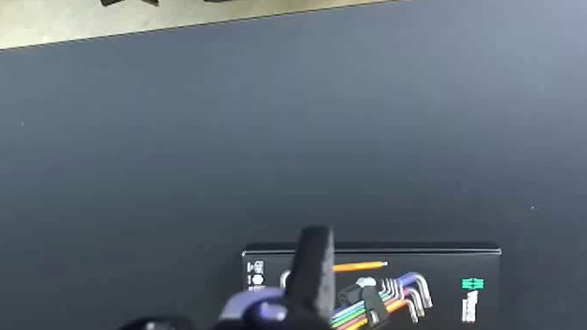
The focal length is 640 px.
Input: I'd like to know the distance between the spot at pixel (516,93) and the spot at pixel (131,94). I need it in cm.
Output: ~36.5 cm.
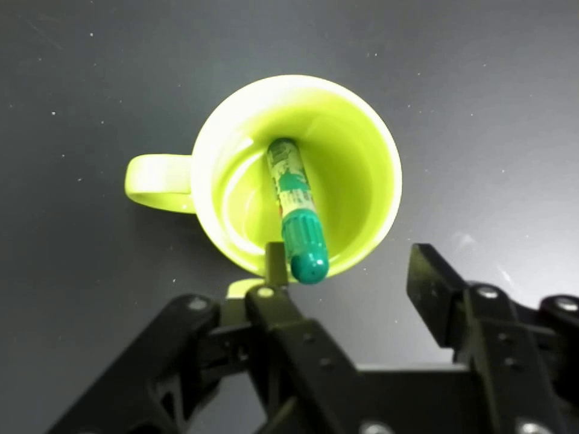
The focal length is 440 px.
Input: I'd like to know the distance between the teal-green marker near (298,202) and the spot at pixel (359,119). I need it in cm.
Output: ~4.3 cm.
